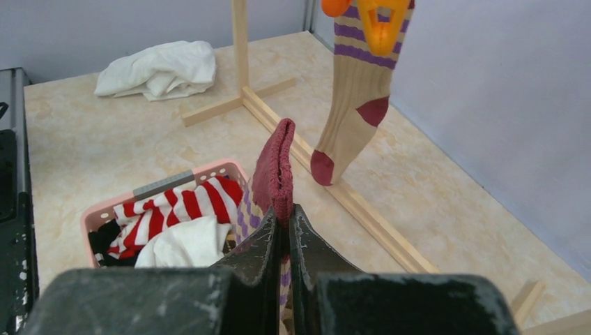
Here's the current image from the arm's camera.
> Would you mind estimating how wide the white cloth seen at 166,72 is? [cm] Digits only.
11.1
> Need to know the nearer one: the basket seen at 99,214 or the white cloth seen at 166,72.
basket
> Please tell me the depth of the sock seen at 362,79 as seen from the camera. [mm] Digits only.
288
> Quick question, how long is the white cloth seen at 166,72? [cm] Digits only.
24.6
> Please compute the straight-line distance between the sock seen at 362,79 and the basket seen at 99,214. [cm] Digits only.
35.4
